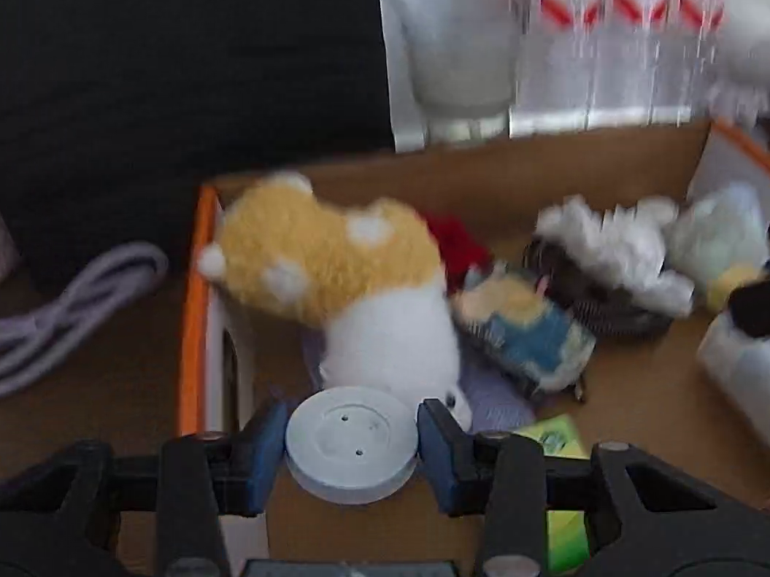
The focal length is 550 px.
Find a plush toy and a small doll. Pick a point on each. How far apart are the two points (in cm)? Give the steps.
Plush toy: at (357, 293), depth ≈ 22.4 cm
Small doll: at (525, 330), depth ≈ 24.3 cm
Difference in the image plane ≈ 8.0 cm
Depth difference = 24.3 - 22.4 = 1.9 cm
Distance = sqrt(difference in the image plane^2 + depth difference^2) = sqrt(8.0^2 + 1.9^2) = 8.2 cm
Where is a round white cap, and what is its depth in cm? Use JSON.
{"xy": [351, 440], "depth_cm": 13.7}
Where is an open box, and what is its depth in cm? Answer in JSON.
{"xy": [576, 169], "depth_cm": 31.0}
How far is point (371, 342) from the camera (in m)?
0.209
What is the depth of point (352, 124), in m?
0.298
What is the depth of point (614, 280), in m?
0.246
